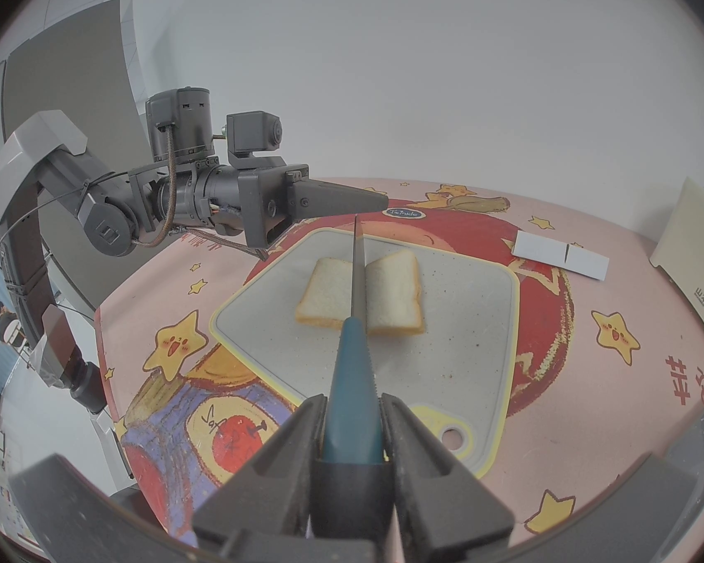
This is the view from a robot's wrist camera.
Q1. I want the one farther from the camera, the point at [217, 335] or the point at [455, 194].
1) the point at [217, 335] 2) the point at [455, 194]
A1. 2

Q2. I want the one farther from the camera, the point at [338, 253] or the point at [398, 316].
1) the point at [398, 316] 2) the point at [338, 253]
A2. 2

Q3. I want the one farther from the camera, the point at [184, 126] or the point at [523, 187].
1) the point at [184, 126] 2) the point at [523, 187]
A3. 2

